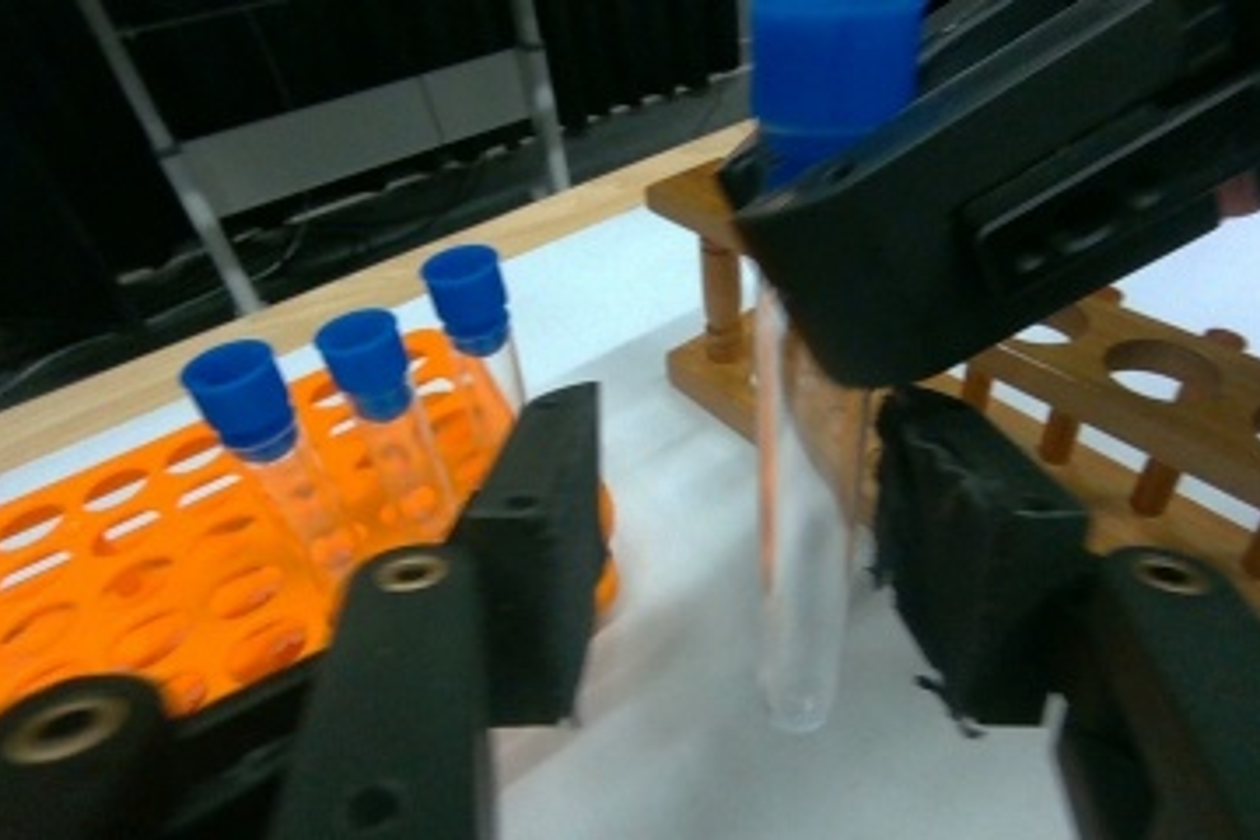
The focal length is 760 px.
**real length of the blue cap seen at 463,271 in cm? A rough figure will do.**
2

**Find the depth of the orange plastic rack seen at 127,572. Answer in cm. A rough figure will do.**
20

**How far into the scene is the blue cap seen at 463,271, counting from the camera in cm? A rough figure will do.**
15

